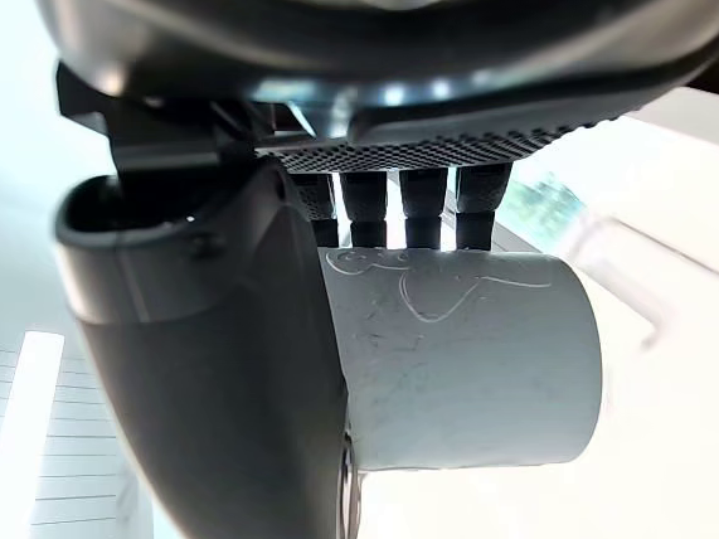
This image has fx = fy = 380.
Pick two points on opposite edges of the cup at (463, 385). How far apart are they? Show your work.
Actual span ≈ 6.0 cm
Opposite edges: (459, 252), (466, 467)
Span in the image = √((466 - 459)² + (467 - 252)²) = 215 px
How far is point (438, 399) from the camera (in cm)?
9.4
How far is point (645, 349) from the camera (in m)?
0.806
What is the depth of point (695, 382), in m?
0.743
